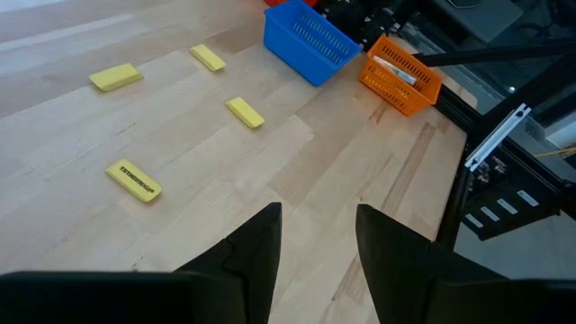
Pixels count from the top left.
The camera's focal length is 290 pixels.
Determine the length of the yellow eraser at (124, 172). Looks like 57mm.
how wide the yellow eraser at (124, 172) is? I'd put it at 23mm.
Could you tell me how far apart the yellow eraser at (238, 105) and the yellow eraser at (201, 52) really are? Somewhere around 115mm.
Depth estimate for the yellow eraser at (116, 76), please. Estimated at 360mm.
